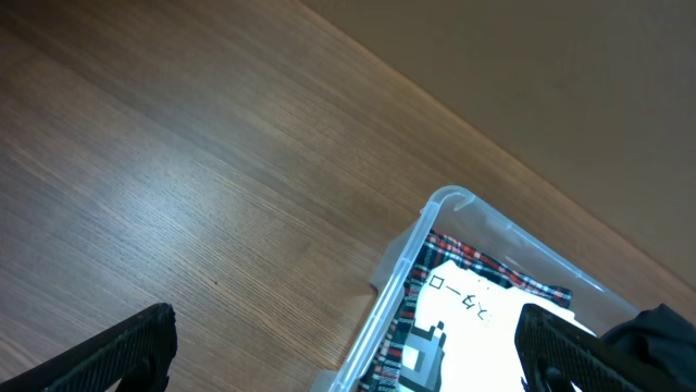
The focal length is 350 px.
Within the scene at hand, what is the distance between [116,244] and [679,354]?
20.24 inches

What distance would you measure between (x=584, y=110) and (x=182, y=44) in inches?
19.27

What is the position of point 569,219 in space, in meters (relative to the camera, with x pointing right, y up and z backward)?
(0.325, -0.033, -0.515)

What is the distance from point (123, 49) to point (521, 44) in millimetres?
456

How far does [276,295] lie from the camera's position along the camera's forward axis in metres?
0.373

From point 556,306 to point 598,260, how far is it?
259 millimetres

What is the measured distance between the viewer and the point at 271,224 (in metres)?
0.394

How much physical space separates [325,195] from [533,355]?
0.347 metres

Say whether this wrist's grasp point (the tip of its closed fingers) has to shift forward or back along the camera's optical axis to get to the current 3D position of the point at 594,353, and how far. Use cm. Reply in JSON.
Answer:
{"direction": "back", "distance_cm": 2.8}

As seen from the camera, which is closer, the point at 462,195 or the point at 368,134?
the point at 462,195

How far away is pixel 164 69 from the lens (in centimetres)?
41.9

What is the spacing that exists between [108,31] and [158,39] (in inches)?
2.15

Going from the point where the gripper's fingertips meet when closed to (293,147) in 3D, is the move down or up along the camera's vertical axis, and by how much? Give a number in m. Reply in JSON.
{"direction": "up", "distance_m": 0.094}

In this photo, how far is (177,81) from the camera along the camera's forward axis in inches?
16.48

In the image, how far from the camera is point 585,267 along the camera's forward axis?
496 millimetres

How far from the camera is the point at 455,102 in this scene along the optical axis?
50.4cm

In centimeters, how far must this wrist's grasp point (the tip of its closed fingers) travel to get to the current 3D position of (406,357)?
21.6

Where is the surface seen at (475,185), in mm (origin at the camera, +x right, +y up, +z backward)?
(176, 16, -488)

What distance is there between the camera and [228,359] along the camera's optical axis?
342 millimetres

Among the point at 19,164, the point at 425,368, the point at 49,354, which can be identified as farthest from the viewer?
the point at 19,164

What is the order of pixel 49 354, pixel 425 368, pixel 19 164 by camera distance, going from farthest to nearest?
pixel 19 164, pixel 49 354, pixel 425 368

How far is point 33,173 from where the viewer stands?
0.347 metres

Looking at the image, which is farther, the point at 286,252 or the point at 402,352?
the point at 286,252

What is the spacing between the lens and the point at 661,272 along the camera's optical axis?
531 millimetres

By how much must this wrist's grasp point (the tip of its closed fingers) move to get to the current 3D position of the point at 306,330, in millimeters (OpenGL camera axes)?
(-43, -106, -274)

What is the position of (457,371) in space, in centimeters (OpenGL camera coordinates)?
(8.5, -13.7, -27.5)

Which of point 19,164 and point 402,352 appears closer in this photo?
point 402,352
